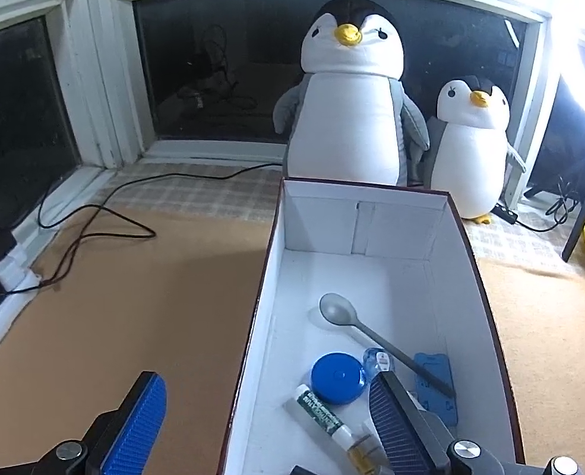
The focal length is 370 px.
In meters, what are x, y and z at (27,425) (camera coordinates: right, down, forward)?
(-0.266, 0.181, 0.258)

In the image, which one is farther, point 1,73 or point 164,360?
point 1,73

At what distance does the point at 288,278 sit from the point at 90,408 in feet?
0.858

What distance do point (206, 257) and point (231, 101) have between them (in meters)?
0.322

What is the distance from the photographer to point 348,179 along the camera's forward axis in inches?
19.13

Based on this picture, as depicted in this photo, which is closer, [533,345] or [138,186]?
[533,345]

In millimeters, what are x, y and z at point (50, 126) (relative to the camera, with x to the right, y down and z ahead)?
(-417, -210, 522)

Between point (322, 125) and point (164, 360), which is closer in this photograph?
point (164, 360)

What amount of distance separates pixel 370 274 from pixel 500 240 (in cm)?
24.2

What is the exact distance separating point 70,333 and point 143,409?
34.7cm

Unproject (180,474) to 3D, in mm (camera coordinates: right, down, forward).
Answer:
(-91, 195, 246)

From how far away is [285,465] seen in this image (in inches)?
10.09

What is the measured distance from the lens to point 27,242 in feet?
1.492

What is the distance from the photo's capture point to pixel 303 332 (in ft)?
1.192

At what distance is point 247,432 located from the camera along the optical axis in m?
0.268

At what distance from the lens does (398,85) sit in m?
0.450

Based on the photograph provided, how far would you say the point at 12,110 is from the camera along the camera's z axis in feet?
1.394

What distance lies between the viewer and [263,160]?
2.104 ft

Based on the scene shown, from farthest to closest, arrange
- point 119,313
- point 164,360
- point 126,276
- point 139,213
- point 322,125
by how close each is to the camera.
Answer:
point 139,213, point 322,125, point 126,276, point 119,313, point 164,360

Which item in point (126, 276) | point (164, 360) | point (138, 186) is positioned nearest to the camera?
point (164, 360)

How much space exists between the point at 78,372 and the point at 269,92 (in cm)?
51.8

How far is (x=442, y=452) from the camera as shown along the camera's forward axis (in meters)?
0.069

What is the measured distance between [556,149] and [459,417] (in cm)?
51.3
